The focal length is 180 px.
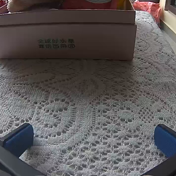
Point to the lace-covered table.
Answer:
(81, 93)

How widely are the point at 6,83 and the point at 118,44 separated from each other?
143 millimetres

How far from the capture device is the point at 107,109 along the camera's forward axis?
17.1 cm

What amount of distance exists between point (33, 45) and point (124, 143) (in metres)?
0.166

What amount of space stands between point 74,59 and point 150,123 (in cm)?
13.2

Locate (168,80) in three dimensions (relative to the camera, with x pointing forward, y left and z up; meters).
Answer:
(0.201, -0.095, 0.008)

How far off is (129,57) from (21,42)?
143 mm

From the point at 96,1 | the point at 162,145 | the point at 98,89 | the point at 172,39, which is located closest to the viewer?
the point at 162,145

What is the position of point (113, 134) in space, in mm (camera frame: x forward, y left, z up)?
(149, -21, -39)

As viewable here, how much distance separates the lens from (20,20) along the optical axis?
20.8 cm

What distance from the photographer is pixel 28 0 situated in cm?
21.6

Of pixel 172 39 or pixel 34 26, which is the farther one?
pixel 172 39

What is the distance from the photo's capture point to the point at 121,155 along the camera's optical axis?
0.135 metres

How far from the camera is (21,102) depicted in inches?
7.05

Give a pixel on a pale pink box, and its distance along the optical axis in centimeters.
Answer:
(64, 38), 22.1 centimeters

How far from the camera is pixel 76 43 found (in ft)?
0.736

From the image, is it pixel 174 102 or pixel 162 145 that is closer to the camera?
pixel 162 145

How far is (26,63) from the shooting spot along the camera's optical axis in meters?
0.234

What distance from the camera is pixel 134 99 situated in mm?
179
